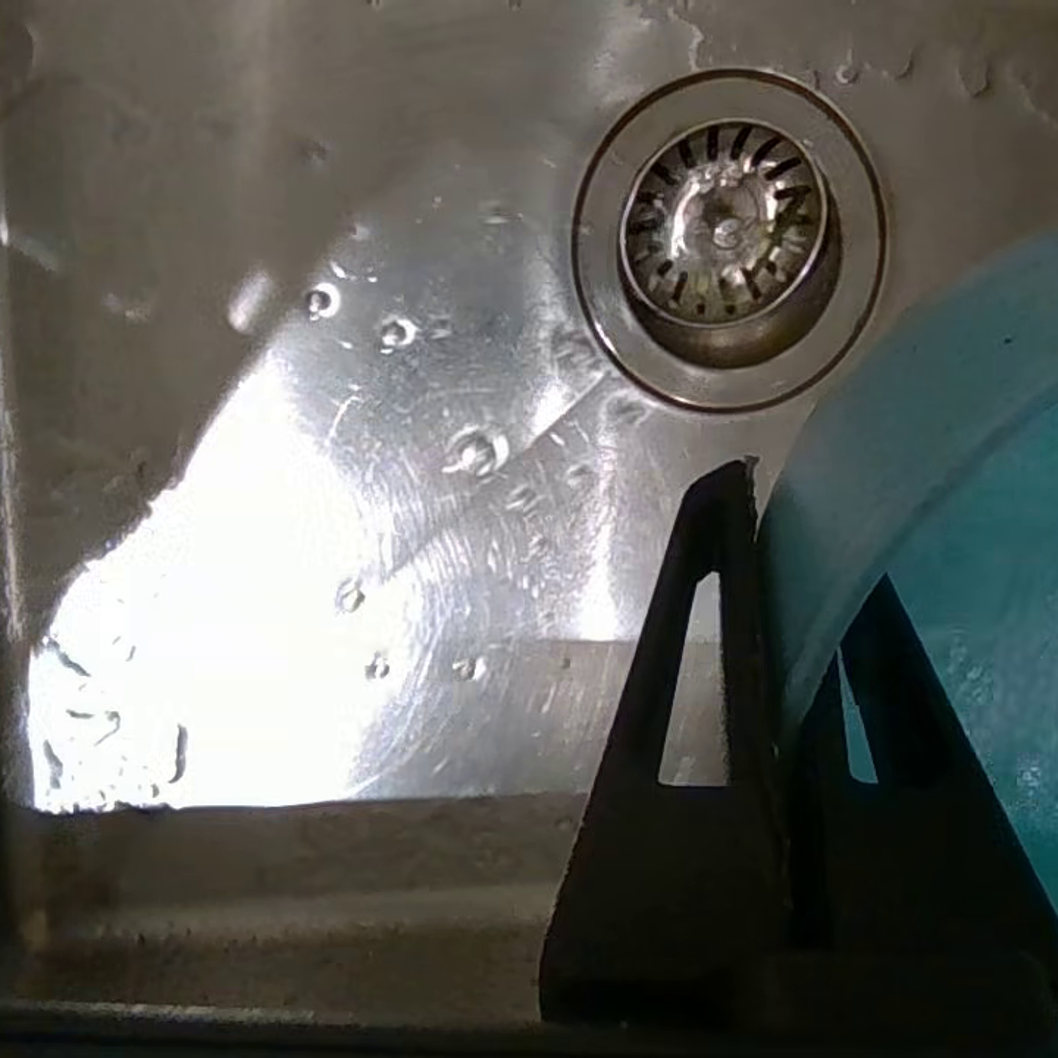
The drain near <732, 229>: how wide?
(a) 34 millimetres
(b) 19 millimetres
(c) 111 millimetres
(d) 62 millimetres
c
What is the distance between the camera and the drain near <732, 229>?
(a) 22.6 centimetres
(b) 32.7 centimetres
b
